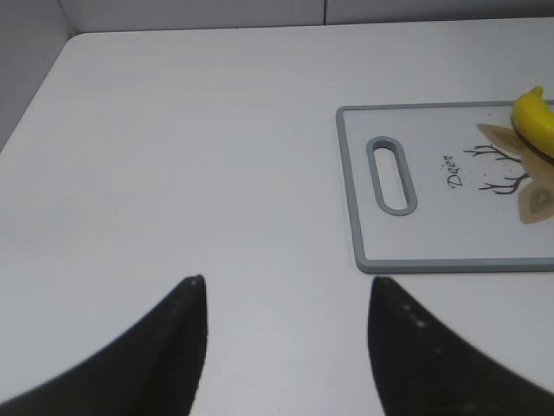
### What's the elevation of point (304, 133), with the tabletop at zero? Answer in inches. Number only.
0.0

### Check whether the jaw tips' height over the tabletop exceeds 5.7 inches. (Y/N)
Y

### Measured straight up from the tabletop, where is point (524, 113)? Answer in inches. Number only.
1.2

